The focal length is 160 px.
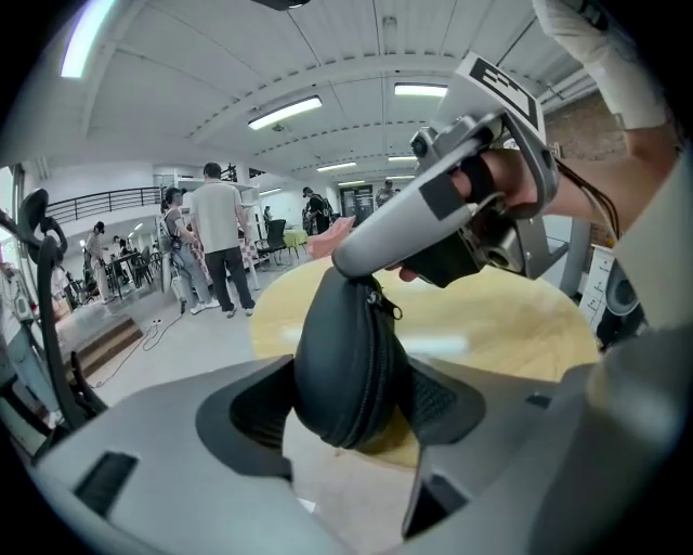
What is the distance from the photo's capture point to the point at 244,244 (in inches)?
76.62

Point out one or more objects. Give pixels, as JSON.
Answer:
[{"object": "black zipped glasses case", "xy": [347, 347]}]

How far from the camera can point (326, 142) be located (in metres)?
3.475

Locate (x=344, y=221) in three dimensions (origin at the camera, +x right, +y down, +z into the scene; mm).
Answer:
(-5, -863, 2563)

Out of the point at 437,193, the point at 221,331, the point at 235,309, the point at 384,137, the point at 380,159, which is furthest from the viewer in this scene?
the point at 380,159

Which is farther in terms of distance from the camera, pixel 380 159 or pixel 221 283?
pixel 380 159

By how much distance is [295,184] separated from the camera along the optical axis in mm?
4840

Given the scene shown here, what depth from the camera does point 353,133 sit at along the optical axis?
10.314 ft

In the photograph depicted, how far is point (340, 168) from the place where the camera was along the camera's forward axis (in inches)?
188.85

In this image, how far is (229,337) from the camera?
126.9 centimetres

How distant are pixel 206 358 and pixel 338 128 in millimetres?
4404

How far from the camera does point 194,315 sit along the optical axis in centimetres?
159.1

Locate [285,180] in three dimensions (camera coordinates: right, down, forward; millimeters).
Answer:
(-1972, -3126, 4792)

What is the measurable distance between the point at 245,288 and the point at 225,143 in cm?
341.5

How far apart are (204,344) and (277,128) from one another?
3.182m

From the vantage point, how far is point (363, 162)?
4.676m

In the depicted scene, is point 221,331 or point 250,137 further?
point 250,137

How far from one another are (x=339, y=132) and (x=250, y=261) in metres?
3.422
